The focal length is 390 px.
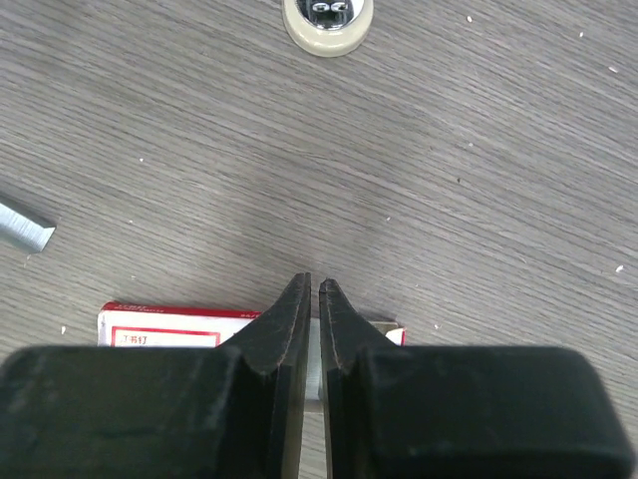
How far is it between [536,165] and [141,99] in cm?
17.3

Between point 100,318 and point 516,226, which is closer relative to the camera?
point 100,318

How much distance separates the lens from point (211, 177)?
0.163m

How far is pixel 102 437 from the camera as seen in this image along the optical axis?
1.15 inches

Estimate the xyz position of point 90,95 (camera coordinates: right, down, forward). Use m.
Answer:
(-0.094, -0.058, 0.157)

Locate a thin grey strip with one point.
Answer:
(315, 364)

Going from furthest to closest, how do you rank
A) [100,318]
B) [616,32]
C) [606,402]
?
[616,32]
[100,318]
[606,402]

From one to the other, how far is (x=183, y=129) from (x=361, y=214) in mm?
82

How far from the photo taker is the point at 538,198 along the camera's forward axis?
17.5cm

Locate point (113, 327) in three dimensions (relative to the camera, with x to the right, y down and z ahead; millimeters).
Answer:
(-82, 35, 152)

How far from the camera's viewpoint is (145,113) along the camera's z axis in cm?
15.9

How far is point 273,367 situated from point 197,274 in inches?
4.28

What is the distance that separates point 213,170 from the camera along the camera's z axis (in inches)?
6.41

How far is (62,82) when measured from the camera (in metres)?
0.156

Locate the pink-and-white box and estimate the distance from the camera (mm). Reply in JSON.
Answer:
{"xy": [169, 327], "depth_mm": 155}

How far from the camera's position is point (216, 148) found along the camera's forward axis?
162 millimetres

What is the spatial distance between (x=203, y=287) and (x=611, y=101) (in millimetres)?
200

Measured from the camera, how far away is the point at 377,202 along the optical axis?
0.169m

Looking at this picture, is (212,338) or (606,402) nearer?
(606,402)
